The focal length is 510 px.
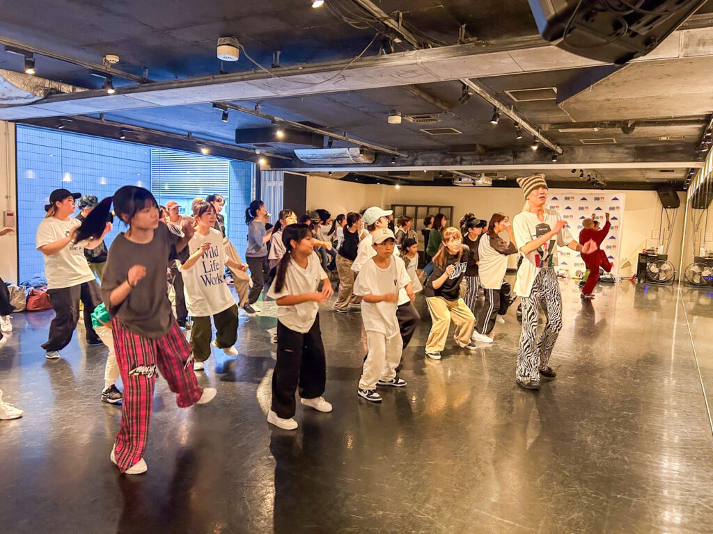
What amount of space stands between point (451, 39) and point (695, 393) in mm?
3972

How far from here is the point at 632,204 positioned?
1609 centimetres

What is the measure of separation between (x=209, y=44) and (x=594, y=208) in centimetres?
1347

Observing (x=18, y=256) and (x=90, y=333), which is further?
(x=18, y=256)

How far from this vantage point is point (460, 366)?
528cm

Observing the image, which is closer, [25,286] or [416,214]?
[25,286]

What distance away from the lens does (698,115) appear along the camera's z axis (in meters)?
6.79

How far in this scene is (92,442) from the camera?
3.26m

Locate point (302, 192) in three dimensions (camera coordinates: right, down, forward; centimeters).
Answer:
(-151, -207, 1415)

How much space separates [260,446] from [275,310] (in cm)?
465

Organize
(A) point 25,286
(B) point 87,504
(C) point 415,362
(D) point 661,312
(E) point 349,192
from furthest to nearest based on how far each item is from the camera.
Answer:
(E) point 349,192 → (D) point 661,312 → (A) point 25,286 → (C) point 415,362 → (B) point 87,504

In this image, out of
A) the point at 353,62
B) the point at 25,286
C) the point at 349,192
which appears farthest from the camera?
the point at 349,192

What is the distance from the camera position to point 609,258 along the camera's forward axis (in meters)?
15.1

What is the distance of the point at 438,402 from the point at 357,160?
7985 millimetres

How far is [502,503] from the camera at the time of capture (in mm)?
2707

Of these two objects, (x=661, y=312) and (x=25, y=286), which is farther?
(x=661, y=312)

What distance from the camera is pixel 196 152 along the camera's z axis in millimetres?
11172

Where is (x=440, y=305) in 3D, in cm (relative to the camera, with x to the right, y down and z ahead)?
(90, 41, 543)

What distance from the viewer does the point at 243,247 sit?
13.3m

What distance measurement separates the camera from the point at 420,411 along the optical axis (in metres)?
3.97

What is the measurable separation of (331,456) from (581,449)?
5.53ft

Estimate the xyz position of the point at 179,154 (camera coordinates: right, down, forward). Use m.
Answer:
(-4.07, -2.59, 11.69)

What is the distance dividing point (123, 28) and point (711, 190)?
21.5 feet
